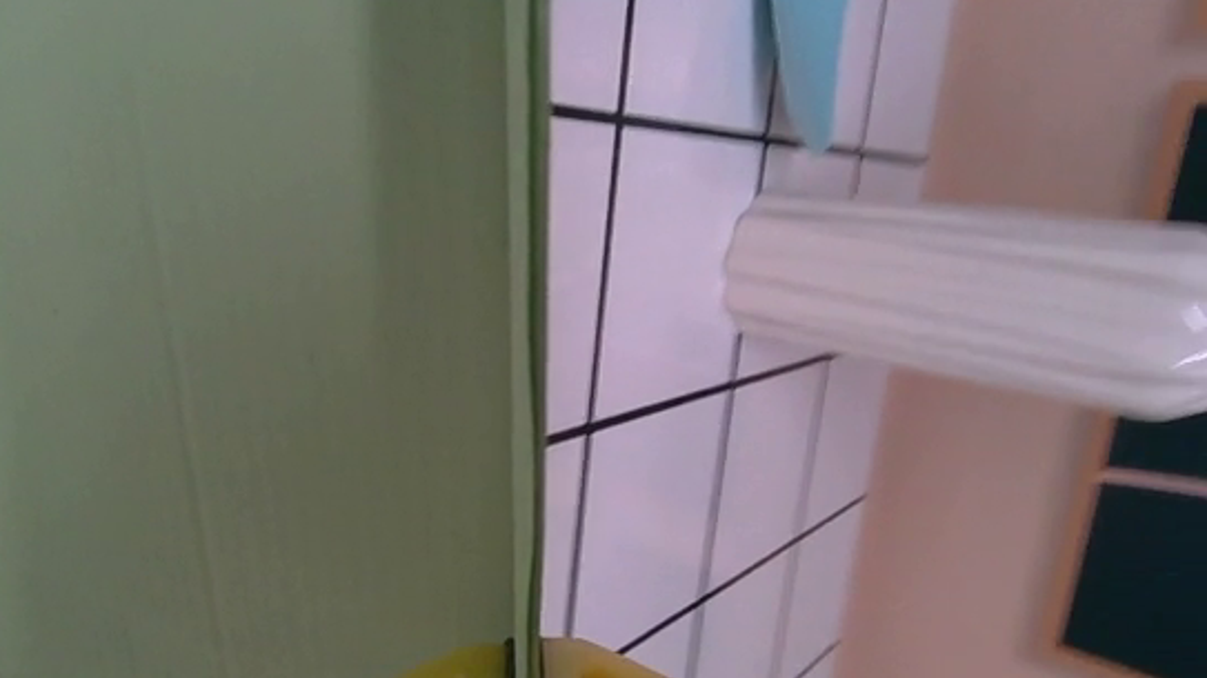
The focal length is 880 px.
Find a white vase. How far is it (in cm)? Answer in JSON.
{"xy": [1090, 312], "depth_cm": 25.9}
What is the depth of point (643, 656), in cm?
36.1
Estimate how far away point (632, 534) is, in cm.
33.2
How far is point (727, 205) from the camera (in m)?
0.332
